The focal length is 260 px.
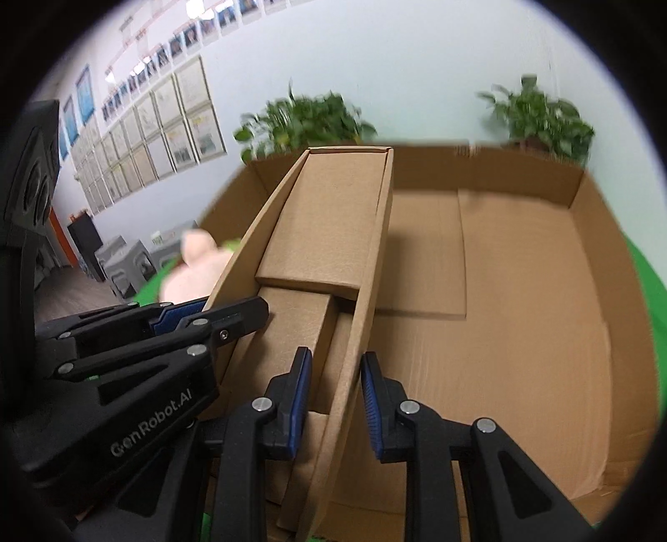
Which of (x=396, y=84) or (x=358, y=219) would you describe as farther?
(x=396, y=84)

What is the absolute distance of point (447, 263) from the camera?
0.764 feet

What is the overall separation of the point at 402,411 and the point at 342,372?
32mm

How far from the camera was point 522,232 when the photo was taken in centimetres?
22.4

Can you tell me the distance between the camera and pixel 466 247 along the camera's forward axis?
0.236 meters

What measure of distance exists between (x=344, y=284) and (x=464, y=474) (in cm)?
11.4

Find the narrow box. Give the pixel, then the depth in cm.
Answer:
(334, 226), 17.0 cm

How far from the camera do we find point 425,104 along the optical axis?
82.5 cm

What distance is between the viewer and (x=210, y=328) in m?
0.099

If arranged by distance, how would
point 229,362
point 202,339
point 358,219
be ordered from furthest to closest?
point 358,219
point 229,362
point 202,339

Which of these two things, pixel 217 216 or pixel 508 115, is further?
pixel 508 115

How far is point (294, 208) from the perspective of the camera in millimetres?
187

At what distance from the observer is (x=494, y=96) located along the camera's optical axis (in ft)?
2.175

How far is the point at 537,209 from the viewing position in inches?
9.18

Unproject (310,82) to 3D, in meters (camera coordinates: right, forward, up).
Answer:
(-0.105, 0.888, 0.933)

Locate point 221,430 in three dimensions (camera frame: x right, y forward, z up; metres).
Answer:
(-0.037, 0.070, -0.048)

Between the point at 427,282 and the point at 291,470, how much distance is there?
19.4 centimetres

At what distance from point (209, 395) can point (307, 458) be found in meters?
0.048
